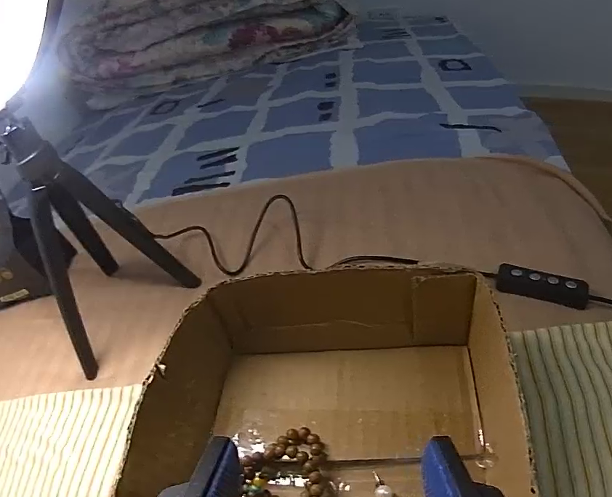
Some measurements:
Of the surface at [155, 172] and the surface at [549, 238], the camera is farther from the surface at [155, 172].
Of the surface at [592, 260] and the surface at [190, 73], the one with the larger depth is the surface at [190, 73].
The actual distance between the surface at [304, 226] and the surface at [190, 73] is close to 30 in.
The range from the camera to the surface at [213, 360] is 10 in.
The range from the camera to the surface at [304, 226] is 16 in.
Straight-line distance, the surface at [155, 172] to the surface at [592, 260]: 22 in.
